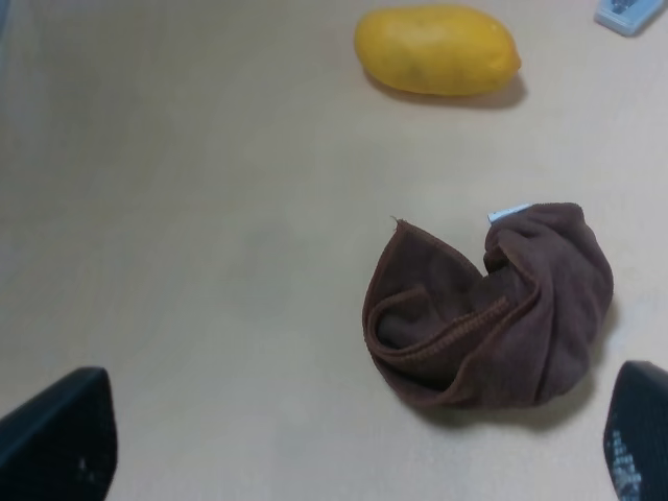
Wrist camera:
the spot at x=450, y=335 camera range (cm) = 32.4
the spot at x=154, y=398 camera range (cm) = 36.4
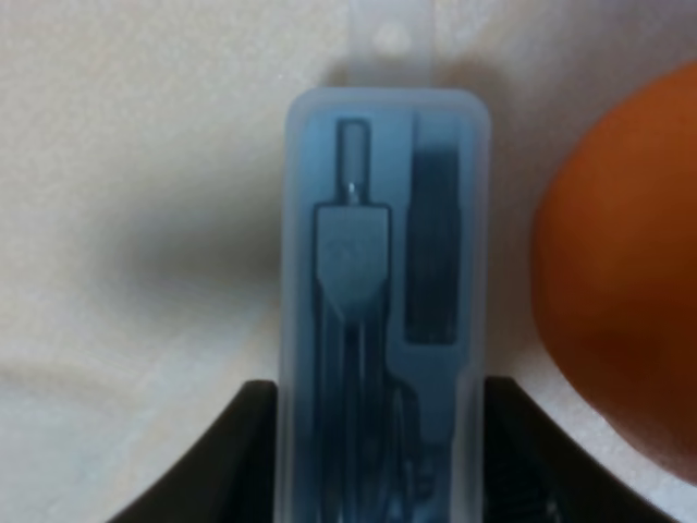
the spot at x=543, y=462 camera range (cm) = 9.0
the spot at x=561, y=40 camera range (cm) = 13.2
